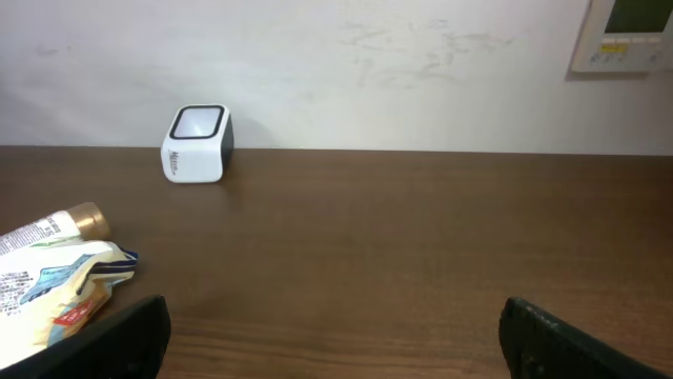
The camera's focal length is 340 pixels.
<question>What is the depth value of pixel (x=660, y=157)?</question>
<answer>0.597 m</answer>
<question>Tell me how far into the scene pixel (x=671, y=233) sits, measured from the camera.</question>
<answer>0.407 m</answer>
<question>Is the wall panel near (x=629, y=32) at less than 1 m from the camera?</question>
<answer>yes</answer>
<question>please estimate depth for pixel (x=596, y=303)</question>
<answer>0.315 m</answer>
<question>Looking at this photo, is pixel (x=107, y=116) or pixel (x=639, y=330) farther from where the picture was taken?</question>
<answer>pixel (x=107, y=116)</answer>
